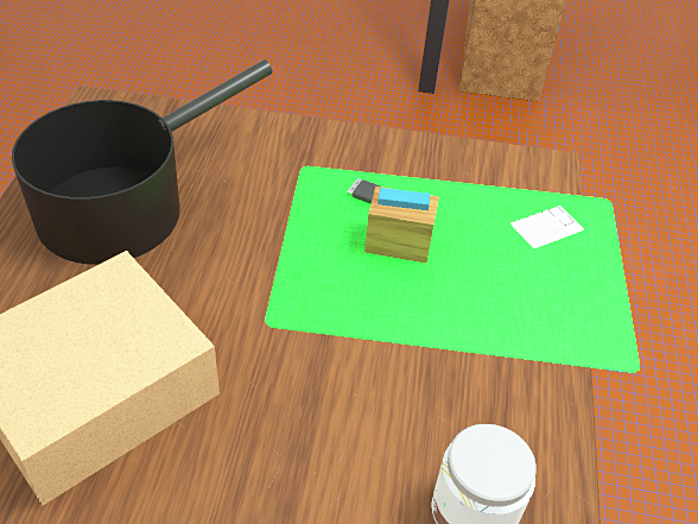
### Give me the range from the camera to the plug seen at (362, 190). Use cm. Roughly is fine.
112 cm

### Is the distance from the camera to the spot at (113, 121) greater than the distance to the box seen at (86, 372)?
Yes

### If I'm looking through this camera, how far away is the spot at (163, 298) (cm)? Roughly is fine.
87 cm

### How far does the pot seen at (106, 164) lie from the point of view of this shot (cm)? Roughly is fine.
114 cm

### Estimate the distance that separates the block seen at (400, 231) and the box seen at (86, 372). Use cm. Roughly is fine.
42 cm

### Which has the lower depth value, the spot at (514, 166) or the block seen at (400, 231)?
The block seen at (400, 231)

### Can you tell if the spot at (64, 250) is more than 50 cm away from the camera?
Yes

